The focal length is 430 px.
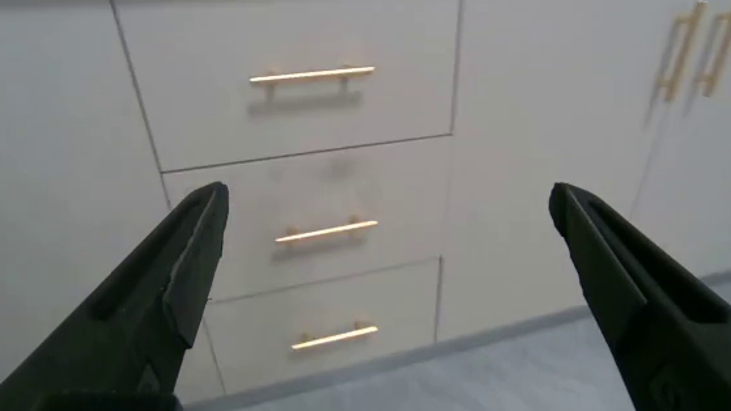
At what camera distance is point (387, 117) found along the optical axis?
60.7 centimetres

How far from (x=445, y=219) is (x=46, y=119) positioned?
57.3cm

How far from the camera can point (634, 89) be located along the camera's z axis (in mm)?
712

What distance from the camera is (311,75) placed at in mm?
532

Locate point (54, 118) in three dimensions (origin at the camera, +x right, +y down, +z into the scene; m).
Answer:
(-0.350, -0.098, 0.473)

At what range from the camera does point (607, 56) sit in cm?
66.8

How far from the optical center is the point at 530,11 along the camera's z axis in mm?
595

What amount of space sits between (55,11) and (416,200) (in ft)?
1.689

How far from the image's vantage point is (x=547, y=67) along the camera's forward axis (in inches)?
25.57

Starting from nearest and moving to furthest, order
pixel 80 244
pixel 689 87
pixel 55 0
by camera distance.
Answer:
pixel 55 0 → pixel 80 244 → pixel 689 87

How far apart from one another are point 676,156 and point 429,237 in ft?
1.661

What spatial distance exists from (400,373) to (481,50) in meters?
0.626

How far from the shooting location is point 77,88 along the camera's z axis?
0.466 metres

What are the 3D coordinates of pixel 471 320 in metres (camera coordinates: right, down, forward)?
(0.224, 0.242, 0.907)

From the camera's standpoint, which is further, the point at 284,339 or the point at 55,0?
the point at 284,339

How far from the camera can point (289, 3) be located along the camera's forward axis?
491 mm

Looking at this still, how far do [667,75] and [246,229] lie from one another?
727 mm

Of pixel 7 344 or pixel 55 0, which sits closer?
pixel 55 0

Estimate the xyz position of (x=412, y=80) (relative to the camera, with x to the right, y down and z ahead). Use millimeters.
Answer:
(65, -173, 592)

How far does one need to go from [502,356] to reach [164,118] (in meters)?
0.777

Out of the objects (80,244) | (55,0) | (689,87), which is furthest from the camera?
(689,87)

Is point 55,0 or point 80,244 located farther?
point 80,244

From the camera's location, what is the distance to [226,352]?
0.737 meters
